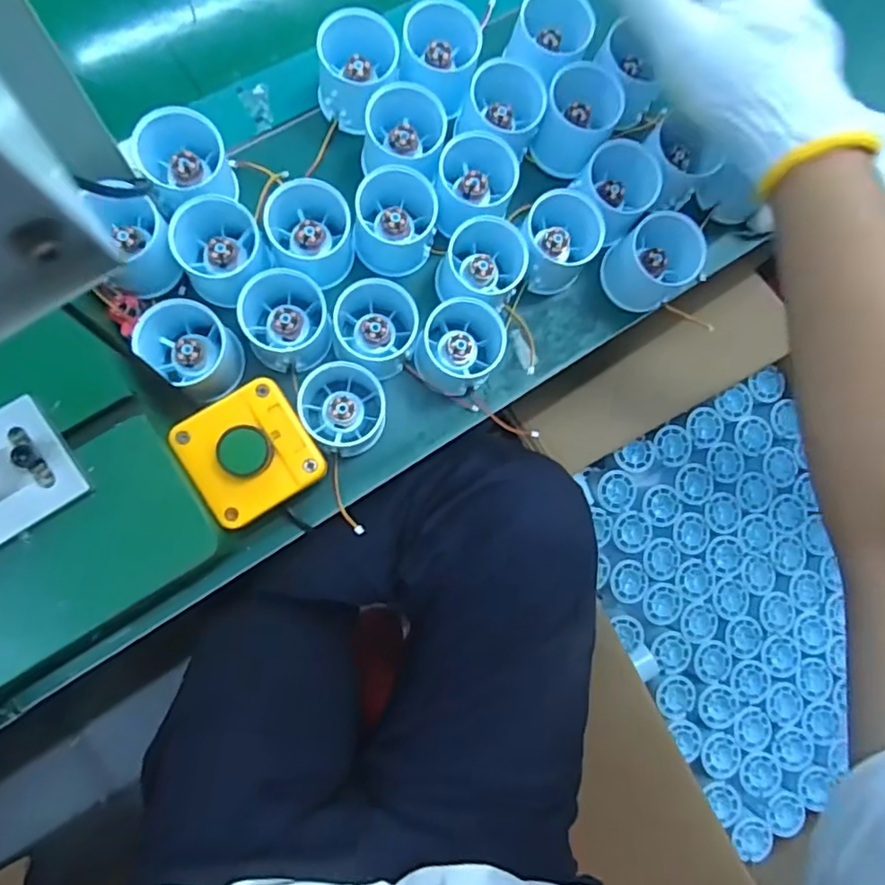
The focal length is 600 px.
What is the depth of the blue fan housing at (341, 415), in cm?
38.8
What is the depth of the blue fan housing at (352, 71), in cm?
40.7
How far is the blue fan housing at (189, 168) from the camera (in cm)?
38.2
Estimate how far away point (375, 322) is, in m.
0.381
